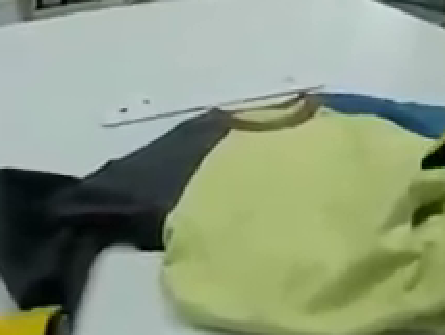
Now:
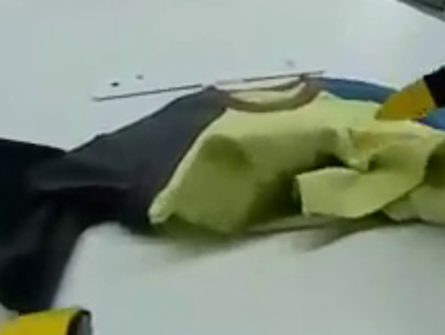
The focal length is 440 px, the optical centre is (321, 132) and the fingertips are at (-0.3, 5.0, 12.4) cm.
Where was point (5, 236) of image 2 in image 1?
[25, 260]
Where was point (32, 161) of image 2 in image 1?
[48, 189]
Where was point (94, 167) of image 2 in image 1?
[107, 192]
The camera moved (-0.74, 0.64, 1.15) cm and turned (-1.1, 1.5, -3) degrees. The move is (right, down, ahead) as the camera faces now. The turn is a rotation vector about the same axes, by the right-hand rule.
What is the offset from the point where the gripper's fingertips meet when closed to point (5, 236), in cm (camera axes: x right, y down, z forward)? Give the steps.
Same point in image 1: (25, 260)
Lens distortion: too large to triangulate
Depth ≈ 21.7 cm
Right of the camera ≈ -19.8 cm
Down from the camera ≈ 6.5 cm
From the fingertips = (right, down, depth) - fingertips = (-19.8, 6.5, 21.7) - (-0.3, 5.0, 12.4) = (-19.5, 1.5, 9.3) cm
Is that point where the fingertips would close? no
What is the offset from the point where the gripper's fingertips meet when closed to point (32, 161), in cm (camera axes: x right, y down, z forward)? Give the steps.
Same point in image 1: (48, 189)
Lens distortion: too large to triangulate
Depth ≈ 27.5 cm
Right of the camera ≈ -21.5 cm
Down from the camera ≈ 2.1 cm
From the fingertips = (right, down, depth) - fingertips = (-21.5, 2.1, 27.5) - (-0.3, 5.0, 12.4) = (-21.2, -2.9, 15.1) cm
Is that point where the fingertips would close? no
